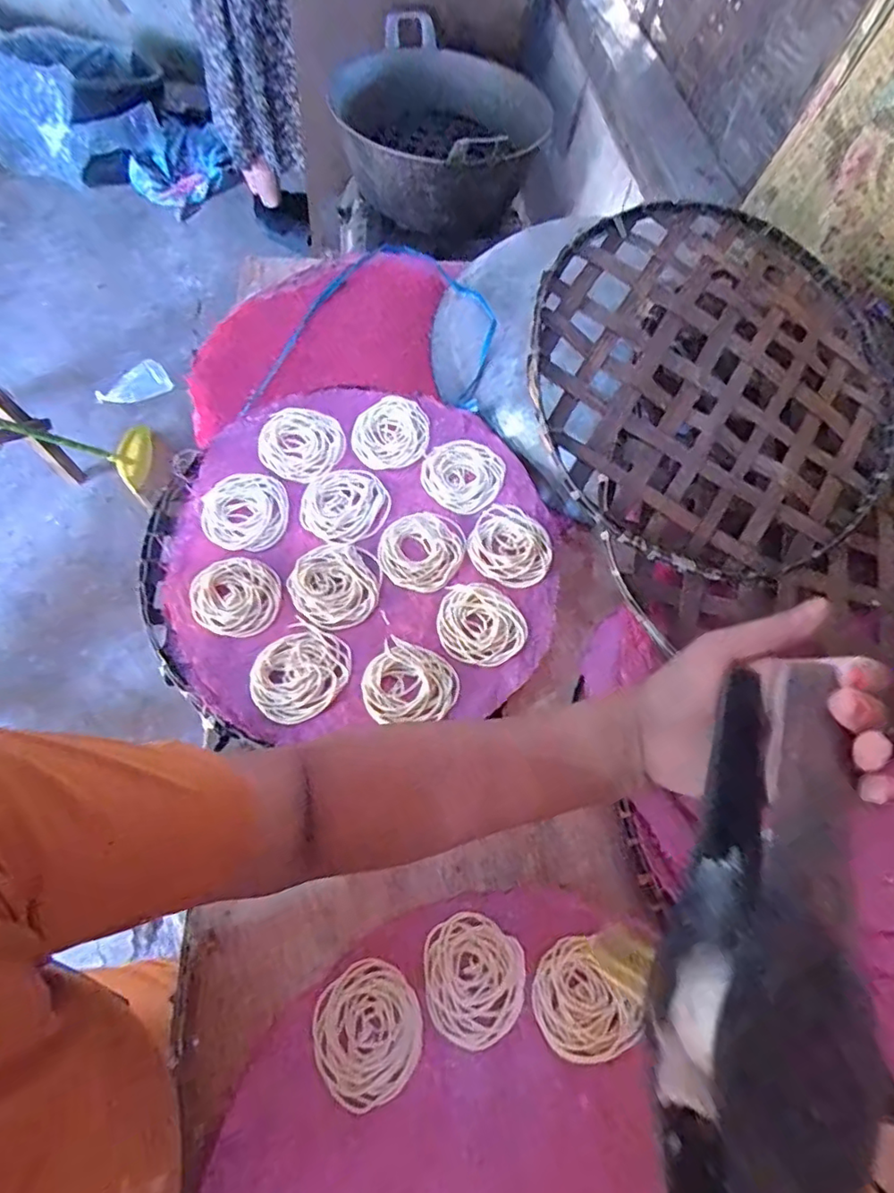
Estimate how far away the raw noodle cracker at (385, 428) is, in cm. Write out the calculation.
Edge pixels: (351, 434), (430, 434)
Real size: about 7.6 cm
Apparent size = 430 - 351 = 79 px
Focal length: about 590 px
Distance from the camera = focal length * real size / apparent size = 590 * 7.6 / 79 = 56.8 cm
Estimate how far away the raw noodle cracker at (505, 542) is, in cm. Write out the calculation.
Edge pixels: (467, 547), (552, 547)
Real size: about 7.8 cm
Apparent size = 552 - 467 = 85 px
Distance from the camera = focal length * real size / apparent size = 590 * 7.8 / 85 = 54.1 cm
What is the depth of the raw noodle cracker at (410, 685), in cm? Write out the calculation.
Edge pixels: (361, 681), (459, 681)
Real size: about 8.1 cm
Apparent size = 459 - 361 = 98 px
Distance from the camera = focal length * real size / apparent size = 590 * 8.1 / 98 = 48.8 cm
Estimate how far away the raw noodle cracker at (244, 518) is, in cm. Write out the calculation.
Edge pixels: (200, 512), (289, 512)
Real size: about 8.1 cm
Apparent size = 289 - 200 = 89 px
Distance from the camera = focal length * real size / apparent size = 590 * 8.1 / 89 = 53.7 cm
